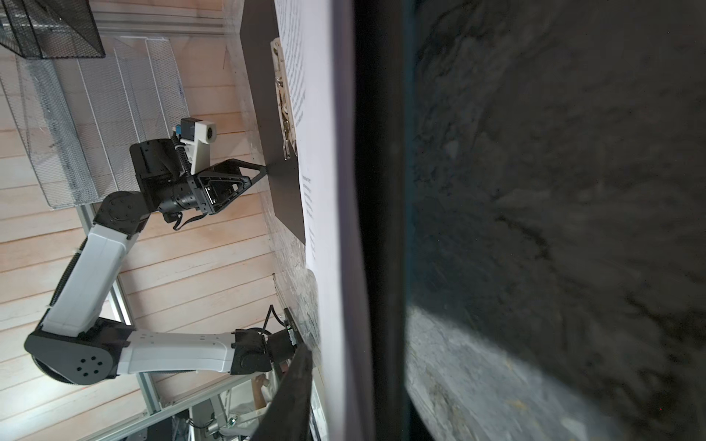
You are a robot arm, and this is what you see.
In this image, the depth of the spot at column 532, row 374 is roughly 0.079 m.
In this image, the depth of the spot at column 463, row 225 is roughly 0.091 m.
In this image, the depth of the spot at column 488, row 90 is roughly 0.073 m.
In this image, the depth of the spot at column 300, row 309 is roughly 0.477 m.
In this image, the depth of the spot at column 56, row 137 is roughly 0.561 m.
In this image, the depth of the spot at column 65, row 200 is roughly 0.591 m.
